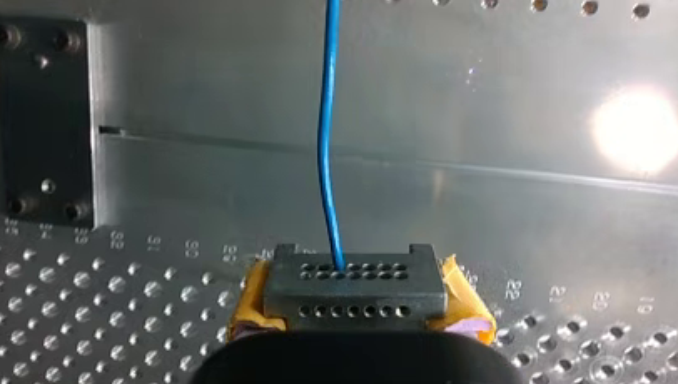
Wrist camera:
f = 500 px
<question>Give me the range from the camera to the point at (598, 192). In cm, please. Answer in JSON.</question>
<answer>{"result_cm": 22.2}</answer>
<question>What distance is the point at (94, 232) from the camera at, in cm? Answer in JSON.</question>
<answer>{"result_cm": 26.2}</answer>
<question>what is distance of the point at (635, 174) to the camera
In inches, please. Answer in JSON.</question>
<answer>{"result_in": 8.6}</answer>
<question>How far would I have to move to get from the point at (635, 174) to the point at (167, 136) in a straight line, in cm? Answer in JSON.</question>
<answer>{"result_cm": 21.4}</answer>
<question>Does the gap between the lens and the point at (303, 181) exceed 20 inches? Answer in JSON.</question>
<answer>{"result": false}</answer>
